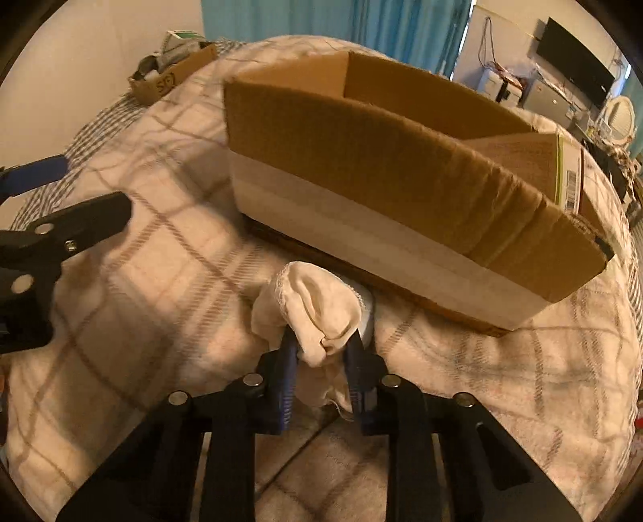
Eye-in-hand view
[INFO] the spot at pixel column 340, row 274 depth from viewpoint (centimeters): 16.5
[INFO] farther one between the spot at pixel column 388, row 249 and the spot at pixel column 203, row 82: spot at pixel column 203, row 82
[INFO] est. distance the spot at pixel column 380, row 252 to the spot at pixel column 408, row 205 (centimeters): 3.7
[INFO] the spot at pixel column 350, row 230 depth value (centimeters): 12.8
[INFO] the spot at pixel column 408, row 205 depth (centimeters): 10.0
